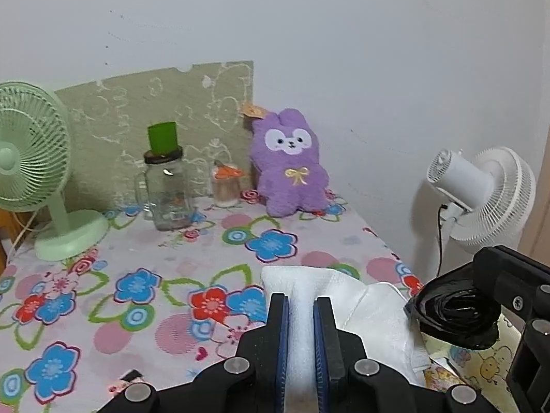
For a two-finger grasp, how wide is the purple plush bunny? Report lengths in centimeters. 12.5
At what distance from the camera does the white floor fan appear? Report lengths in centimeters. 67.1
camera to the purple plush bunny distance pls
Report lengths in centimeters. 58.0
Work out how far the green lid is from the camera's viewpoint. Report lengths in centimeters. 48.5
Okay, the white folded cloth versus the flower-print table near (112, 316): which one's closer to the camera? white folded cloth
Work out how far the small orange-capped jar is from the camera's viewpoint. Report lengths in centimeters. 60.4
